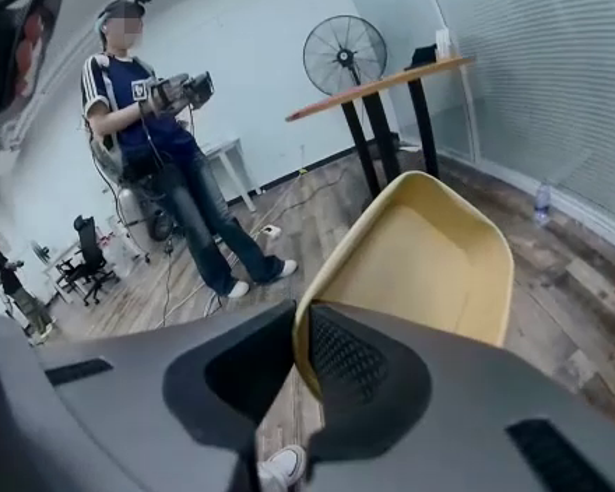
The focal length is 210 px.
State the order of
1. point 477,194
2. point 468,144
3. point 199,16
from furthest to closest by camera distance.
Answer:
point 199,16 > point 468,144 > point 477,194

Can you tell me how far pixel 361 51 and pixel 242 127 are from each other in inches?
60.71

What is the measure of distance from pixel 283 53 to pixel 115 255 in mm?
3294

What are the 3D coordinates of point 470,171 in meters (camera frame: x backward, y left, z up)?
(-1.150, -1.112, 0.454)

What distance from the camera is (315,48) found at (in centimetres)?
145.1

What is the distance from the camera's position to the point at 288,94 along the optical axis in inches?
74.90

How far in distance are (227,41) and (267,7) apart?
58.2cm

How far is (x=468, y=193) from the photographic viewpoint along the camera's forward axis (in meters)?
1.02

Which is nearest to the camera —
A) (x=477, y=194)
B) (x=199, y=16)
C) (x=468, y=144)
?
(x=477, y=194)

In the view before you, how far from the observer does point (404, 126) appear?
1.86m

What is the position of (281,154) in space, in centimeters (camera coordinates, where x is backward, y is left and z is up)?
(-231.8, 31.3, 107.9)

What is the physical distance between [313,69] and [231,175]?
1374 millimetres

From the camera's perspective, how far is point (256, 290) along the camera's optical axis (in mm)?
1174

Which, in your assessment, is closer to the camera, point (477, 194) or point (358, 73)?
point (477, 194)

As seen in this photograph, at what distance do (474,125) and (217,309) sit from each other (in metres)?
1.91

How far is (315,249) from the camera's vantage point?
125.8 centimetres

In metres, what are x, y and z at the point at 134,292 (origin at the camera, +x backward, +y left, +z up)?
(-1.750, 1.661, -0.533)

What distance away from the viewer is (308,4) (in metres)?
1.28

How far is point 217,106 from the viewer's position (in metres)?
1.92

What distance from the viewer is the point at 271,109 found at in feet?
6.55

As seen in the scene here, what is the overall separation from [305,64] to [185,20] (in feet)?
5.11

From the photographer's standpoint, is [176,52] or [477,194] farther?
[176,52]

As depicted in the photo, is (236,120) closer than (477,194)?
No
